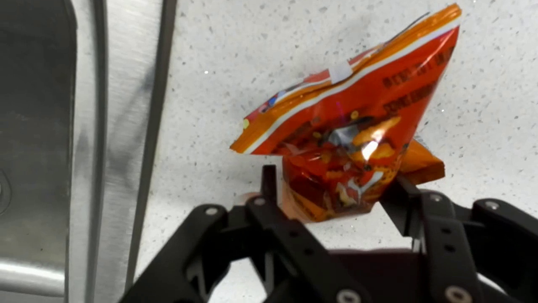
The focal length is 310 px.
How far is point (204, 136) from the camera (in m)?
0.197
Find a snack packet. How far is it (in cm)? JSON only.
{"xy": [338, 121], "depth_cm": 13.5}
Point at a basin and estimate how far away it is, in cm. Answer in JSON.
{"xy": [38, 47], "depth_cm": 28.2}
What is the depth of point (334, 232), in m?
0.249
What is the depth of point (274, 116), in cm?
14.6
